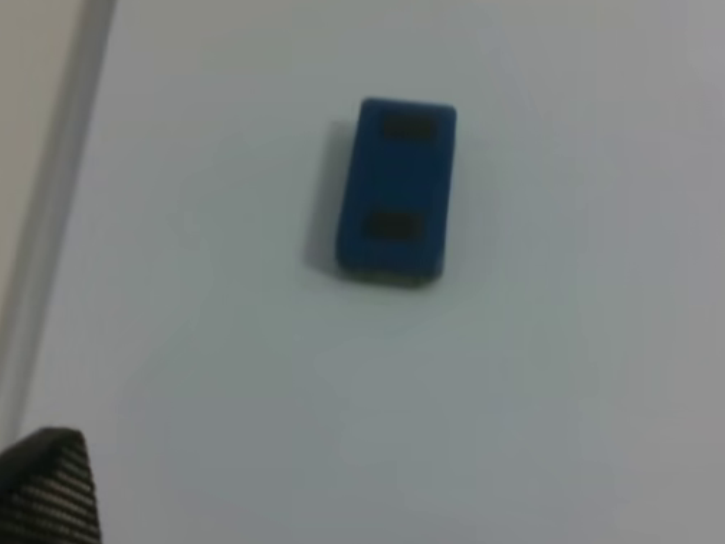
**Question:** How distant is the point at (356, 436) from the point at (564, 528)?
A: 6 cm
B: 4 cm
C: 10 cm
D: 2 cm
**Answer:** C

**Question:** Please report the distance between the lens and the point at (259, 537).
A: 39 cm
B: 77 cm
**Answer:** A

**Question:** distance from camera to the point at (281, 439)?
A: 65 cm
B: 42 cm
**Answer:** B

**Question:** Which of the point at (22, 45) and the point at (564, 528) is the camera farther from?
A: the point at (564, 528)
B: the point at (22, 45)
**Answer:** B

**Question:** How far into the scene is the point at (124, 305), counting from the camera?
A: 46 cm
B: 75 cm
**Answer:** A

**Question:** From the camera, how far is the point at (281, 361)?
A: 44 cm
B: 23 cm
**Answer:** A

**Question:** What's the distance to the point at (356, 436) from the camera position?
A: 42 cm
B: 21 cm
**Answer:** A

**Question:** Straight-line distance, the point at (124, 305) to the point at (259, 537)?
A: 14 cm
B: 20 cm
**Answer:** A

